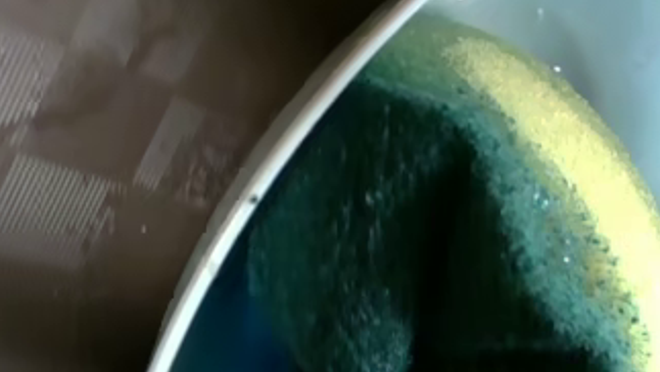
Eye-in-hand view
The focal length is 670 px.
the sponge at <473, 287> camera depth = 8 cm
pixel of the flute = not in the image
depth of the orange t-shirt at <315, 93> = not in the image
